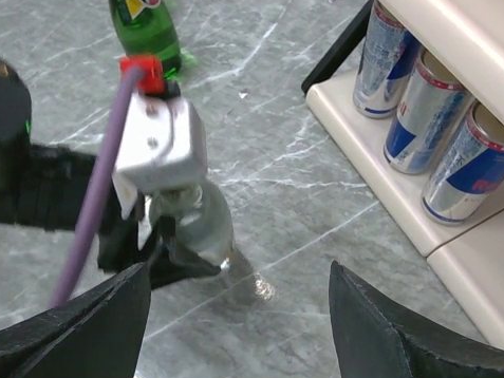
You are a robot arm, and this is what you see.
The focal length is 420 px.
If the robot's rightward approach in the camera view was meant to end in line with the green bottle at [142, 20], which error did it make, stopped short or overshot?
overshot
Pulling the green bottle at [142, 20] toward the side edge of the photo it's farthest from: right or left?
right
